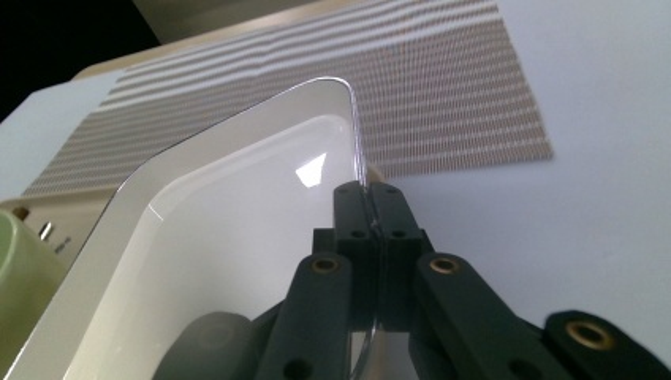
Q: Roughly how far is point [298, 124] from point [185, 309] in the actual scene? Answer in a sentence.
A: A straight line from point [298, 124] to point [185, 309] would be 12 centimetres long.
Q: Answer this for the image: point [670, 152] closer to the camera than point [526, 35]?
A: yes
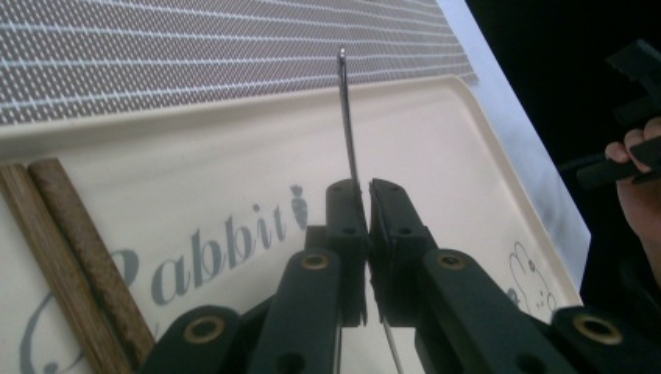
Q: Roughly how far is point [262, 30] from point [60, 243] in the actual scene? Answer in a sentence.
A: A straight line from point [262, 30] to point [60, 243] would be 14 centimetres long.
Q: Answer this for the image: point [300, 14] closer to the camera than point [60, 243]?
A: no
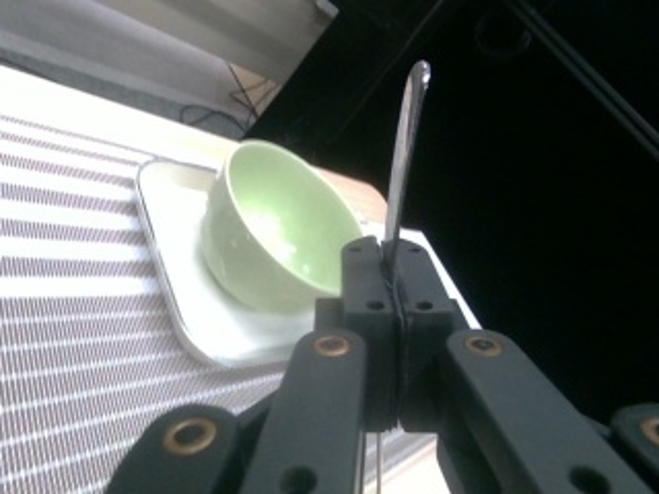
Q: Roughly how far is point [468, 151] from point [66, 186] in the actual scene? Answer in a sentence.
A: A straight line from point [468, 151] to point [66, 186] would be 125 centimetres long.
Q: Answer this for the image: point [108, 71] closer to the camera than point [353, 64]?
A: no
